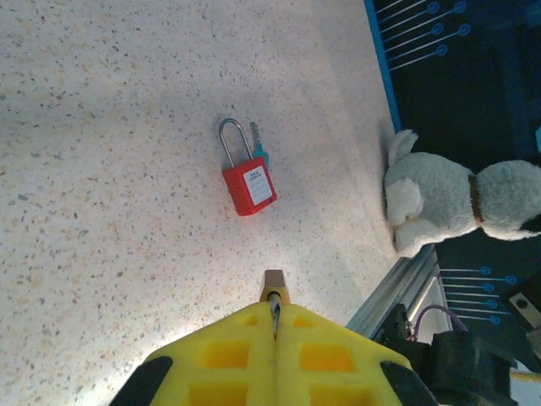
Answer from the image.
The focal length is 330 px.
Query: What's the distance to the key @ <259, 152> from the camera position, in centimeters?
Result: 33.3
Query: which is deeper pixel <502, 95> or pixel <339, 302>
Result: pixel <502, 95>
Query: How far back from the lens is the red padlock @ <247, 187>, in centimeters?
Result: 29.2
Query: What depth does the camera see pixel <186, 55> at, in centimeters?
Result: 28.3
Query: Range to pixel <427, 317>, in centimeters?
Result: 65.3
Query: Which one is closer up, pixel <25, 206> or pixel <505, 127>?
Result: pixel <25, 206>
